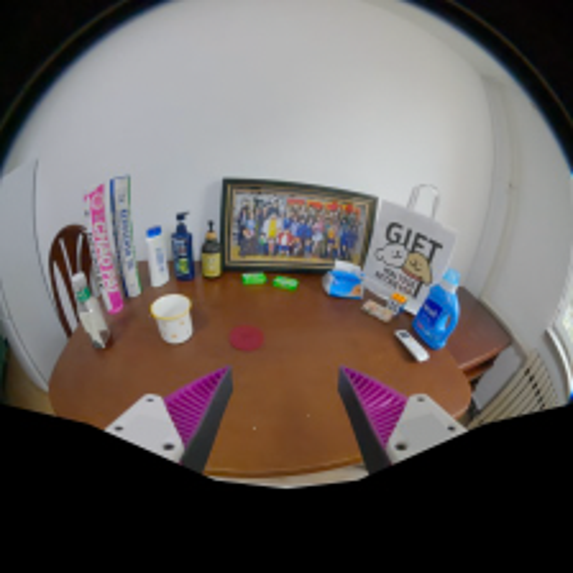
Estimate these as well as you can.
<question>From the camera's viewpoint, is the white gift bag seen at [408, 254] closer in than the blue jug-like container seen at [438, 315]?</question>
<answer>no</answer>
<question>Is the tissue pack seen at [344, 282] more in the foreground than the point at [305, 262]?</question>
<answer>yes</answer>
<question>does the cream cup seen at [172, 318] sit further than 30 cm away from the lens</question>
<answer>yes</answer>
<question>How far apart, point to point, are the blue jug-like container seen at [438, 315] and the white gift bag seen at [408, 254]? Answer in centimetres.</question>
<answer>Approximately 24.0 cm.</answer>
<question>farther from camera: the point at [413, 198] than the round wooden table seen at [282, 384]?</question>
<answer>yes</answer>
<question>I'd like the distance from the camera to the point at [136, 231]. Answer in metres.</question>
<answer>That's 0.763 m.</answer>
